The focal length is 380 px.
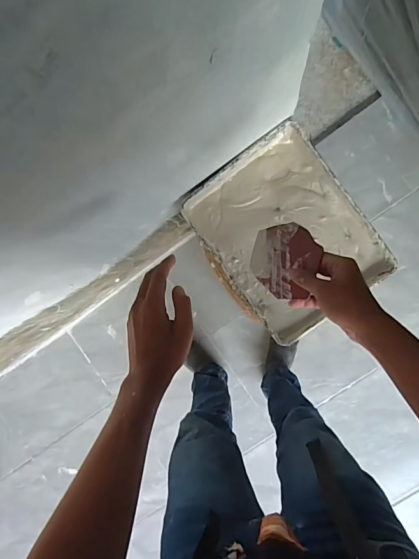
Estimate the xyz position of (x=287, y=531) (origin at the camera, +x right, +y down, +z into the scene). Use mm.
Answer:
(87, 282, 423)

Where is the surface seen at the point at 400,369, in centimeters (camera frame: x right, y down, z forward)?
(19.3, 9.1, 38.1)

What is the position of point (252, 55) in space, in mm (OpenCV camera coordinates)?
(46, -239, 402)

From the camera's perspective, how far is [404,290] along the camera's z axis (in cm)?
114.0

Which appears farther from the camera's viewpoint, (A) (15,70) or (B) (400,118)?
(B) (400,118)

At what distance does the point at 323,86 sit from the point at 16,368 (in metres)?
1.41

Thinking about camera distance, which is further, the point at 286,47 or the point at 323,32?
the point at 323,32

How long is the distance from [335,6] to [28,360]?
1.42 meters

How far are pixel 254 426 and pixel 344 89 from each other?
111.9 centimetres

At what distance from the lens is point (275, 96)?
1.859 feet

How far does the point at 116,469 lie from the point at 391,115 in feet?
4.00

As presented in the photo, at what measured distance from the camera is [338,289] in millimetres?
429

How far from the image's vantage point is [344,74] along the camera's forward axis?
3.943 feet

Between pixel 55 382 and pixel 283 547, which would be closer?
pixel 283 547

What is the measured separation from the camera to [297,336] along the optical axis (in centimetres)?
74.9

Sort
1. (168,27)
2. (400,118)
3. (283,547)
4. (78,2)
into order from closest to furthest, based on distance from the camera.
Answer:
(78,2)
(168,27)
(283,547)
(400,118)

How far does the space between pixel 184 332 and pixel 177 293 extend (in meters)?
0.05

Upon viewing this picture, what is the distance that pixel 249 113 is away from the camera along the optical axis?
1.850 feet

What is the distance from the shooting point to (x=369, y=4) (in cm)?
79.5

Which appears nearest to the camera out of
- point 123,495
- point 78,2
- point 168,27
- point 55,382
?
point 78,2

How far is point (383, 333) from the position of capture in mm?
390

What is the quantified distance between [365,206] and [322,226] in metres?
0.53

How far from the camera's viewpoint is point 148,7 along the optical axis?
0.838ft
